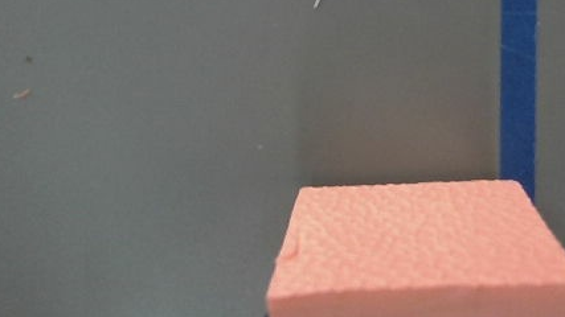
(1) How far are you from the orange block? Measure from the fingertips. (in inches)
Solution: 1.8 inches
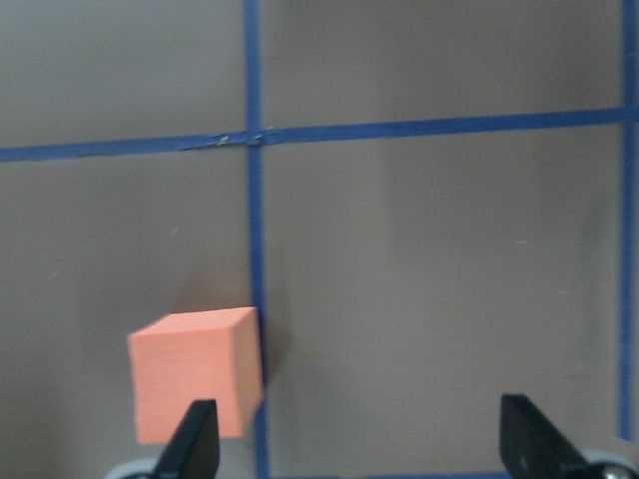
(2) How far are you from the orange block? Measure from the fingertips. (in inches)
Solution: 5.1 inches
